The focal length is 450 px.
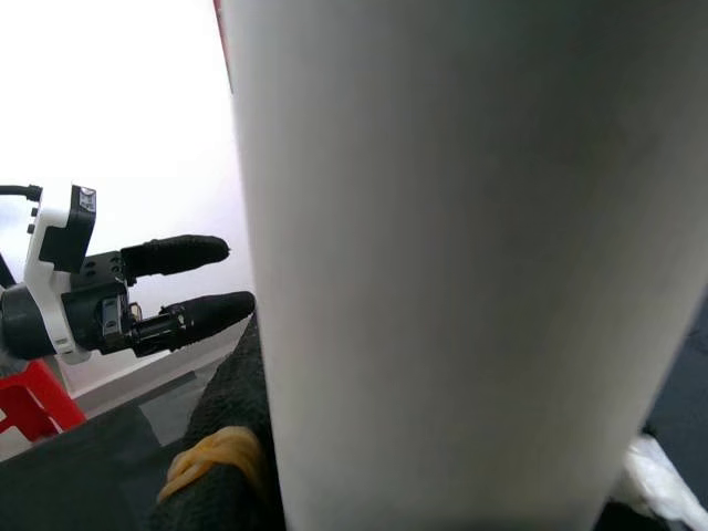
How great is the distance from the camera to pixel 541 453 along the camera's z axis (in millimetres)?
63

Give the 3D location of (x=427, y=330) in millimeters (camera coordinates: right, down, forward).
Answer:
(9, 9, 57)

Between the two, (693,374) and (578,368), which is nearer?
(578,368)

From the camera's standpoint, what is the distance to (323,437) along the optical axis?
0.062 metres

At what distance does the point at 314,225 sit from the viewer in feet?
0.200

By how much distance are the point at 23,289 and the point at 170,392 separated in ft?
0.440

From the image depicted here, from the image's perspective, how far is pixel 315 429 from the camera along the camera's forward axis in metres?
0.063

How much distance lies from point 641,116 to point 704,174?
1.2 cm

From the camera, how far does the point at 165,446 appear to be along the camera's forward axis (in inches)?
11.71

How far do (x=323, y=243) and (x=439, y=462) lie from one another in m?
0.035

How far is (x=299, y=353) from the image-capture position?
64 millimetres

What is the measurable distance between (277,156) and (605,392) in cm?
5.8

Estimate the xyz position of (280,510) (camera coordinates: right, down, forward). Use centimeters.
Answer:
(-1.1, 3.9, 6.8)

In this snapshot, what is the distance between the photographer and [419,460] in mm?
63

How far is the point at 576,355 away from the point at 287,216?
0.045m

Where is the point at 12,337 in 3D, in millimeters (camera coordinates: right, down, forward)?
(-195, 46, 252)

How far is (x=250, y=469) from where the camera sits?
0.066 meters

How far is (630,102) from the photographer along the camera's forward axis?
0.052 meters

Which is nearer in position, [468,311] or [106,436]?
[468,311]

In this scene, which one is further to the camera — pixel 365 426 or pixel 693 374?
pixel 693 374
